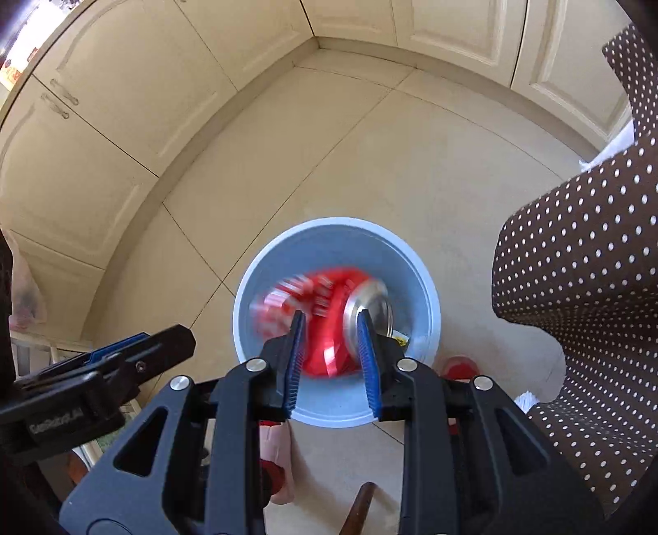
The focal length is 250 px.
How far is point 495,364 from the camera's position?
38.6cm

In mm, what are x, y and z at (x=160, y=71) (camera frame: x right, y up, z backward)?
(-508, 543, -475)

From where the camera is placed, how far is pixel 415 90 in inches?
25.03

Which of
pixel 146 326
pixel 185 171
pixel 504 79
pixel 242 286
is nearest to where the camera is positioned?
pixel 242 286

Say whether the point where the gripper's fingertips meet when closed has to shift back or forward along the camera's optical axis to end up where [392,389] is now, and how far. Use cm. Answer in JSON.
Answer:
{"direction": "back", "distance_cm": 5.9}

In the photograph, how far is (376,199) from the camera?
553 millimetres

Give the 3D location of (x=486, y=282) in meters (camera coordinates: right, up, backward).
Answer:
(0.314, -0.058, -0.440)

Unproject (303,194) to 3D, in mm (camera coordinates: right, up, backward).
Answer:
(-66, 142, -602)

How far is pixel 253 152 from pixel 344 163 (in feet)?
0.964

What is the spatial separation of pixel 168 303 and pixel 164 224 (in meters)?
0.272

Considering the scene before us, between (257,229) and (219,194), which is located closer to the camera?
(257,229)

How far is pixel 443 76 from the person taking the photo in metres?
0.627

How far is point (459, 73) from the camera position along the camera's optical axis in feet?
1.864

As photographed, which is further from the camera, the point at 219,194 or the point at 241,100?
the point at 241,100

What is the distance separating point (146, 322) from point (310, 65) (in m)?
1.096

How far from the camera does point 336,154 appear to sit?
618 mm

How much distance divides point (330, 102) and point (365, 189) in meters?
0.359

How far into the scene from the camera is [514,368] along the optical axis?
37.0cm

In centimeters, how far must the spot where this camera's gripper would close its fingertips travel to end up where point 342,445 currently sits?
44.5

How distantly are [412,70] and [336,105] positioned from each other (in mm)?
312

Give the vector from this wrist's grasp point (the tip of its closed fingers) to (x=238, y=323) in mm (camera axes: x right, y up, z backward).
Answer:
(-114, -48, -158)

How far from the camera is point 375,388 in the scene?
0.072 m

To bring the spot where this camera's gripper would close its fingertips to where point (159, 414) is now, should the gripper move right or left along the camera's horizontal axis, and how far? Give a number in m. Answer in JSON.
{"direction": "left", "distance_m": 0.052}

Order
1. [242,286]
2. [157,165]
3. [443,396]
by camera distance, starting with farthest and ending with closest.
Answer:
1. [157,165]
2. [242,286]
3. [443,396]

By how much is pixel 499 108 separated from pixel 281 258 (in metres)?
0.765

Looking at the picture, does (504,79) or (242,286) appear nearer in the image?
(242,286)

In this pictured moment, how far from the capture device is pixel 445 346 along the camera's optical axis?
426mm
